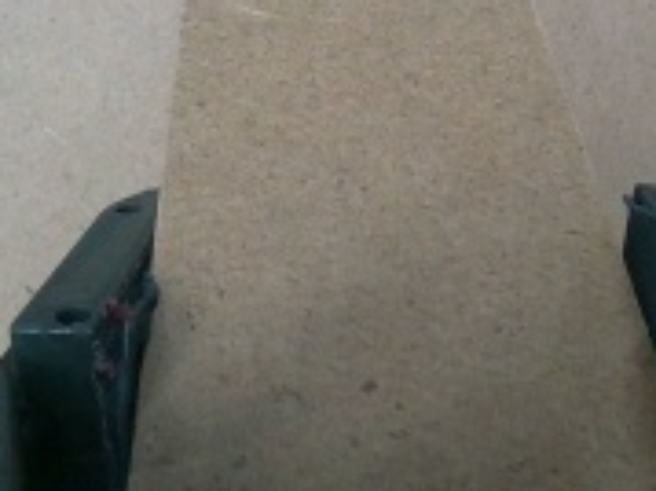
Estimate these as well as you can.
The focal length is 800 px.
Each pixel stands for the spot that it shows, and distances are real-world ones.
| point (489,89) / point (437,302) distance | 31 mm |
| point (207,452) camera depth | 80 mm |
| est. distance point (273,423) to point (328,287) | 16 mm |
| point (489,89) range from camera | 101 mm |
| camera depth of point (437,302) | 88 mm |
